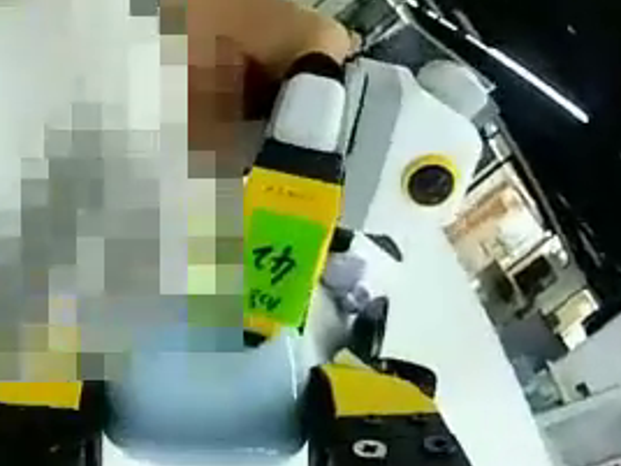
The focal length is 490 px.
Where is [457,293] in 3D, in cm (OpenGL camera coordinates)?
(31.7, -13.7, -101.7)

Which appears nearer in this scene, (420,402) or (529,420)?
(420,402)

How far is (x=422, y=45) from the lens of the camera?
2.810ft

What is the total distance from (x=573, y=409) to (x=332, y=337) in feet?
4.274

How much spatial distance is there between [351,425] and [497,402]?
773 millimetres

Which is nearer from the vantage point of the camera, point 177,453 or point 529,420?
point 177,453

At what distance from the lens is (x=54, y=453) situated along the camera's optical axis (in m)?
0.067

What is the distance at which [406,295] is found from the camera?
25.07 inches

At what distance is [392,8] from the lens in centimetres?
499.7

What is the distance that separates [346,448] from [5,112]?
0.215 metres

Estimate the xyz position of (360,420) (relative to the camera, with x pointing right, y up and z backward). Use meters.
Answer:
(0.011, -0.037, -0.090)

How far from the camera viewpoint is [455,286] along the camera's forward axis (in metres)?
1.055

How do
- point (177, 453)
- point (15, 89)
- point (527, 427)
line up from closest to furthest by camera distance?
point (177, 453), point (15, 89), point (527, 427)

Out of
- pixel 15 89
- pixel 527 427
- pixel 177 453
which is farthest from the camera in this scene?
pixel 527 427

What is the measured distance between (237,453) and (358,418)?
0.085 feet

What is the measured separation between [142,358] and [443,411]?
47.1 centimetres

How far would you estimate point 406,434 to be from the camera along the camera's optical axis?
3.37 inches

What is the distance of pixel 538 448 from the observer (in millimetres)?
862

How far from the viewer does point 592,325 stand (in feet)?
15.601

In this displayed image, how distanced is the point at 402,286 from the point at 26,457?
60.8cm

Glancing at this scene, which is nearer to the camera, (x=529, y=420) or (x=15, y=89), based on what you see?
(x=15, y=89)

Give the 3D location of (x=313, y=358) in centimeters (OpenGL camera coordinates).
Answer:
(0.5, -8.6, -33.0)

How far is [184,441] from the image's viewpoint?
9.2cm
